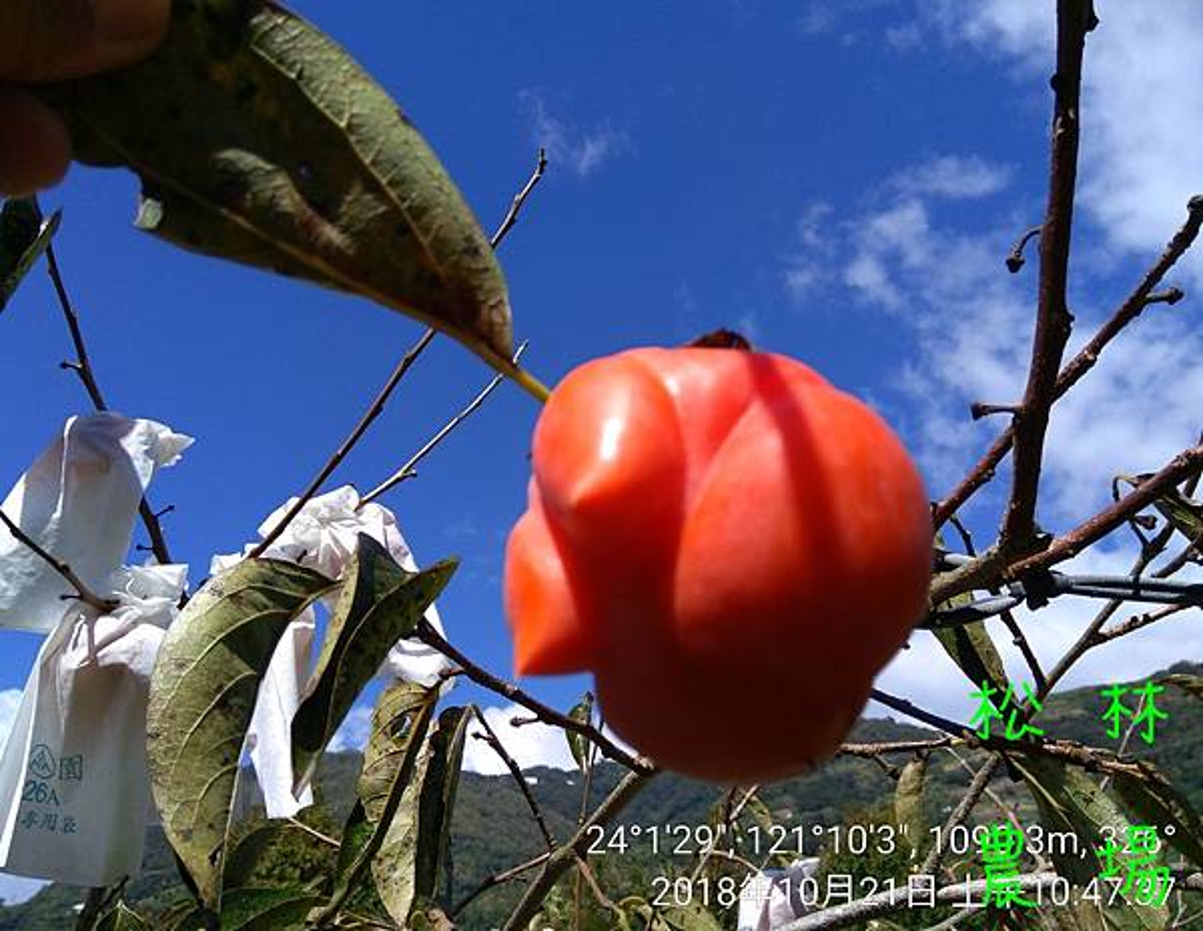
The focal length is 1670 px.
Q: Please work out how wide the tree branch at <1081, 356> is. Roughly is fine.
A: around 7 millimetres
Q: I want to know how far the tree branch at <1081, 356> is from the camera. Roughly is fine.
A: around 633 millimetres
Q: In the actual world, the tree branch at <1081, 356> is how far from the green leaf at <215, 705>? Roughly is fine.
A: around 341 millimetres
